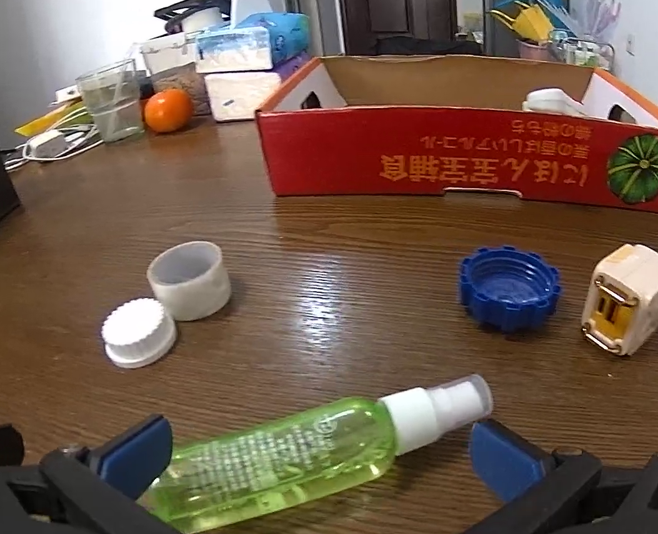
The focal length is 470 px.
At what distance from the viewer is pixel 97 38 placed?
275.9 cm

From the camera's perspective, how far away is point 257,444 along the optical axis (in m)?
0.145

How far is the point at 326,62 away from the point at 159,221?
280mm

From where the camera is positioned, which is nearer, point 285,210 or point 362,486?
point 362,486

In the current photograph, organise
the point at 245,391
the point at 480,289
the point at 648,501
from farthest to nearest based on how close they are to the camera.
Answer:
1. the point at 480,289
2. the point at 245,391
3. the point at 648,501

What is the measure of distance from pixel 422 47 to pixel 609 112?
1477 mm

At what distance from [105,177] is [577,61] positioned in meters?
1.868

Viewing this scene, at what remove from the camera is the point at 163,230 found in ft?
1.143

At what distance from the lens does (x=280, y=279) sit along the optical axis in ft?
0.905

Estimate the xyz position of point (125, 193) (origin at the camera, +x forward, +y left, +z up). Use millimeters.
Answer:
(421, 198, 75)

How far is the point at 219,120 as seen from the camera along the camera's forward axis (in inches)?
22.42

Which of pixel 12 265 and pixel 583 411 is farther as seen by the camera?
pixel 12 265

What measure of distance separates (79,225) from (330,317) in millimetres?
275

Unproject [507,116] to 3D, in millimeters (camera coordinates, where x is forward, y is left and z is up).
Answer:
(289, -120, 104)

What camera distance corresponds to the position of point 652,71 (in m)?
1.262

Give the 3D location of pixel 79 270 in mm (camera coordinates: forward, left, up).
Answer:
(318, 190, 1)

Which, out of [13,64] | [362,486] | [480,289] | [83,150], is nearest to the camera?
[362,486]

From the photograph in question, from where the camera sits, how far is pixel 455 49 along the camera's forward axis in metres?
1.604

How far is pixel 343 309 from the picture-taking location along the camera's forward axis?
248mm

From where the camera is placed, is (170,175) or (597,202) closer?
(597,202)

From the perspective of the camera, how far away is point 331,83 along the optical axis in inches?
20.21

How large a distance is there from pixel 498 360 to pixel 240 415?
12.3cm

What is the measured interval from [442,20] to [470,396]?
4844 millimetres
